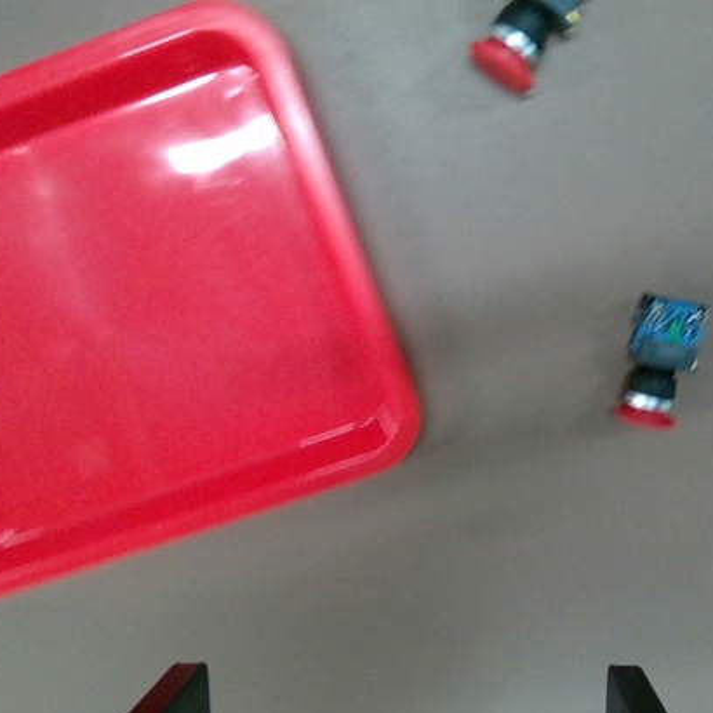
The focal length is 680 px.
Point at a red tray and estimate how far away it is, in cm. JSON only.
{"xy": [143, 346], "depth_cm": 40.8}
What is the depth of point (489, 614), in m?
0.479
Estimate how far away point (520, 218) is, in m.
0.394
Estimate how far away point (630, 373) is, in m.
0.421
